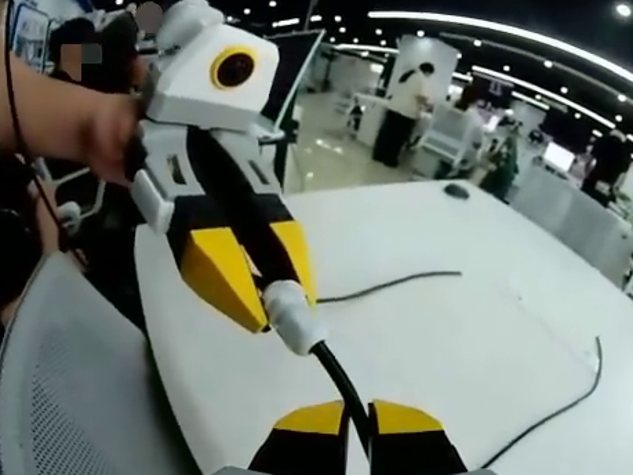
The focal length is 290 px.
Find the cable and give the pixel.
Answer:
(338, 381)

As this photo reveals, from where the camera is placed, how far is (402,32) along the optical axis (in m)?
4.661

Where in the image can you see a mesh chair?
[75, 441]

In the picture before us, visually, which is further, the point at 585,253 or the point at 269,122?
the point at 585,253

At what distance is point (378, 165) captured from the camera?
3.614 meters

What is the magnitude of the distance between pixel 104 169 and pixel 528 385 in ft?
1.799

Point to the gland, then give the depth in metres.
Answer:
[286,309], 0.114 metres

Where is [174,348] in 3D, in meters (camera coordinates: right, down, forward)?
(-0.176, 0.129, 0.306)

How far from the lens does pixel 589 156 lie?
197.4 centimetres

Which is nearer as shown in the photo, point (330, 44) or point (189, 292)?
point (189, 292)

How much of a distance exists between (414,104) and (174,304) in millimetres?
3478

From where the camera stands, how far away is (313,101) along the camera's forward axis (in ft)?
16.152

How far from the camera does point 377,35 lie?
4900 mm

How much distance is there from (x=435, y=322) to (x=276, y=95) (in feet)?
1.786

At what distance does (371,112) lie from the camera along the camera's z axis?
396.0cm

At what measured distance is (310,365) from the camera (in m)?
0.320

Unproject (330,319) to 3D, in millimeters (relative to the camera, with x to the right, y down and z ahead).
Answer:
(18, 111, 386)

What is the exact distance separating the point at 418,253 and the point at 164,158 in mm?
521

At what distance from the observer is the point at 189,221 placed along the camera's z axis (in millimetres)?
117

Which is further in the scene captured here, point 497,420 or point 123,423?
point 497,420
